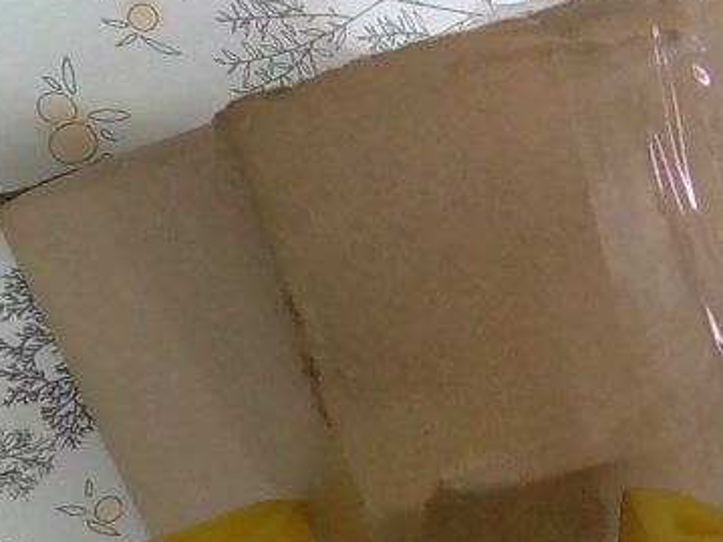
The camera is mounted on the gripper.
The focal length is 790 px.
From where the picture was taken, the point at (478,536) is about 3 inches away.
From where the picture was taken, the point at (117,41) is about 9 inches away.
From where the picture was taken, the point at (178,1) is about 9 inches away.
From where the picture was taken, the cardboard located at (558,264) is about 4 inches away.
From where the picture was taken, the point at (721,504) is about 4 inches away.
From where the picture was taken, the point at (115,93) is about 9 inches away.
